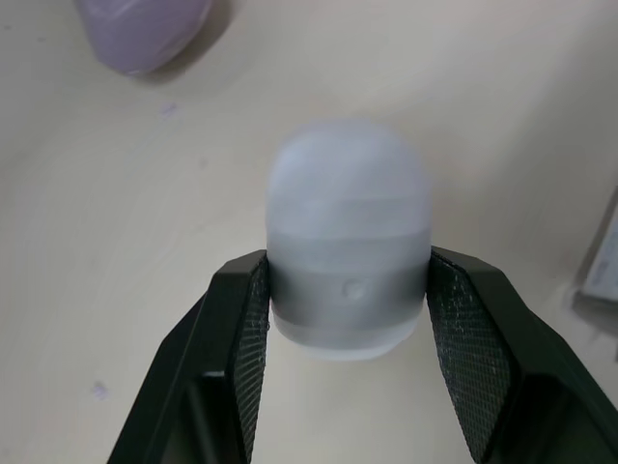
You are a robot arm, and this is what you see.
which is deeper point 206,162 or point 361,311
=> point 206,162
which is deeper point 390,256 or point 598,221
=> point 598,221
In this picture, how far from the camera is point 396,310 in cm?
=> 8.8
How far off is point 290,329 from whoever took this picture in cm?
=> 9.2
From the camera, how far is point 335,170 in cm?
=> 8.2
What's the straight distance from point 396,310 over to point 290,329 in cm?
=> 2.6
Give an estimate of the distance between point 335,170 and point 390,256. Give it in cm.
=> 2.3
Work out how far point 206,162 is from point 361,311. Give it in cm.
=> 7.8
